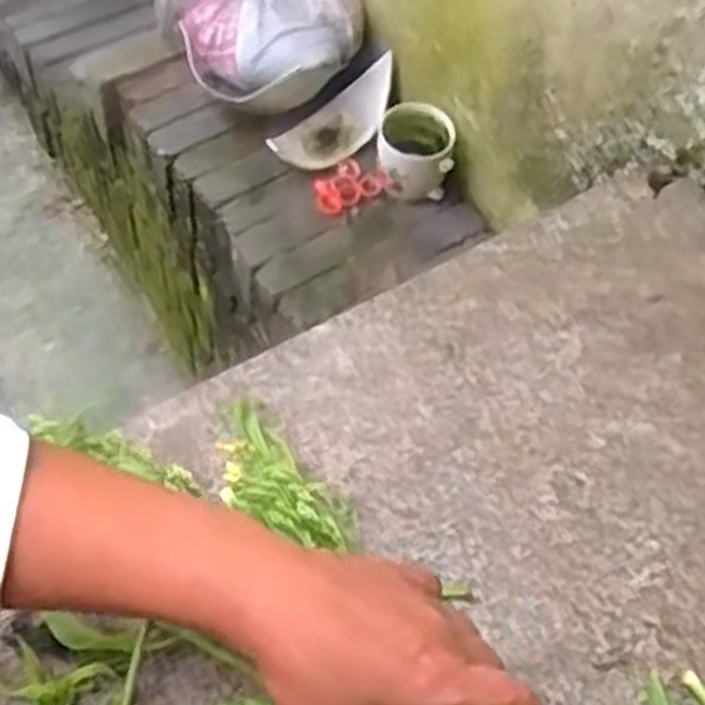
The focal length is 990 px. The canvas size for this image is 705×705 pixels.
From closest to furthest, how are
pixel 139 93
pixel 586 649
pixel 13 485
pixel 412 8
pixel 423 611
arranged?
pixel 13 485
pixel 423 611
pixel 586 649
pixel 412 8
pixel 139 93

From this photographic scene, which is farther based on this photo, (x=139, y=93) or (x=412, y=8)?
(x=139, y=93)

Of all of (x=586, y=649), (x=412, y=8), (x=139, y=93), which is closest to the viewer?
(x=586, y=649)

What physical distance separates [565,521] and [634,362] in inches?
5.14

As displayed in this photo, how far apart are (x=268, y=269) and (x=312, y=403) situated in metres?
0.406

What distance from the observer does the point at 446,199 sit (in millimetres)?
1079

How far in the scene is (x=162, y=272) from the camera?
1.368 meters

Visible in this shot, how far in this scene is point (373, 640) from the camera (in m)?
0.392

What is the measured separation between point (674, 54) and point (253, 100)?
0.447m

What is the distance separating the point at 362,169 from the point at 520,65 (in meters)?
0.231

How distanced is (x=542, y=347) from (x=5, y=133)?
1312 mm

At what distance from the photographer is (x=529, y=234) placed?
0.732 metres

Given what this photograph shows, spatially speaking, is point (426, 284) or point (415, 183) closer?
point (426, 284)

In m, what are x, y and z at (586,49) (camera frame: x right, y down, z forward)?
(0.196, -0.254, 0.824)

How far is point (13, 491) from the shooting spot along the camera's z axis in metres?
0.366

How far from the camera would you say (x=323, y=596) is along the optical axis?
1.273 feet

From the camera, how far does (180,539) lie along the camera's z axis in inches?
14.99

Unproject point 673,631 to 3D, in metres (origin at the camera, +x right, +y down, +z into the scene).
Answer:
(0.178, 0.155, 0.588)

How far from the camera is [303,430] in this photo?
2.043ft

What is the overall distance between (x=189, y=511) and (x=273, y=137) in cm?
73.9

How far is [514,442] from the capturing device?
641 mm

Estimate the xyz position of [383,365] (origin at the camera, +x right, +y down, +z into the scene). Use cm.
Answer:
(2.0, 0.8, 65.3)

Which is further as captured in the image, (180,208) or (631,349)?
(180,208)
